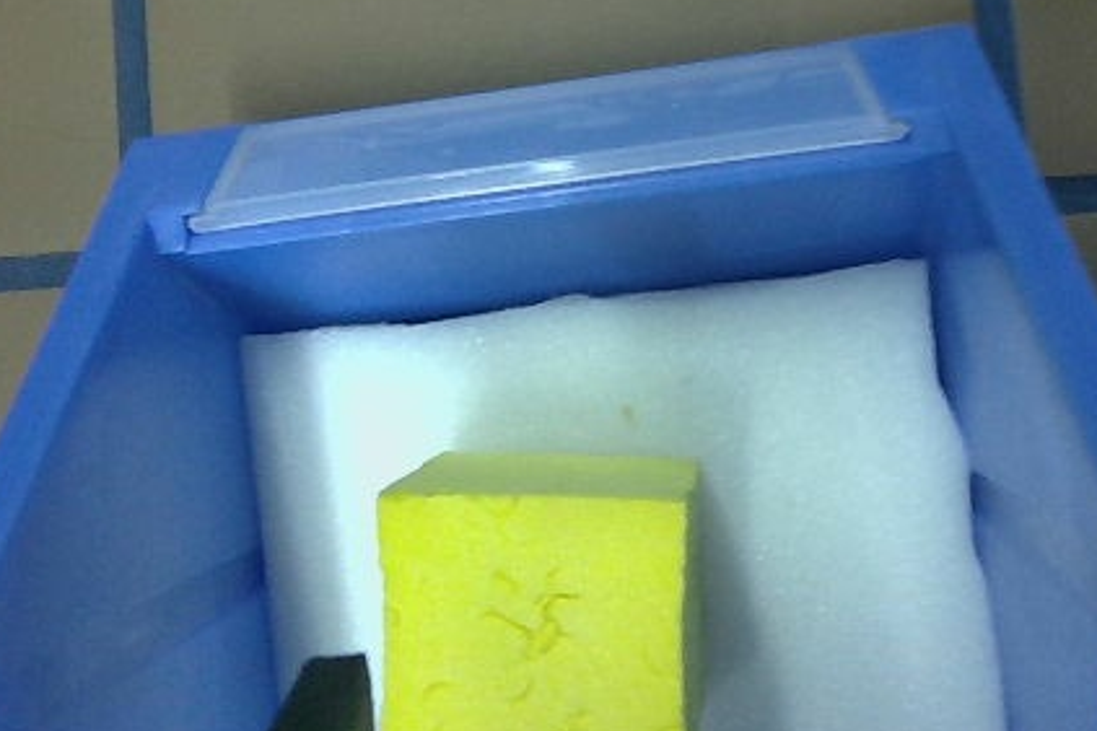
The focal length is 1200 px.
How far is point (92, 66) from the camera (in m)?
0.338
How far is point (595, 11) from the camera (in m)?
0.325
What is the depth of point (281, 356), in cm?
29.4
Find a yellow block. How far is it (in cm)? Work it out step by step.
Pixel: (545, 623)
Opposite edges: (384, 634), (687, 636)
Size in pixels = sqrt((687 - 384)**2 + (636 - 634)**2) = 303 px
True size ~ 5.8 cm
Depth = focal length * true size / size in pixels = 1200 * 5.8 / 303 = 23.0 cm
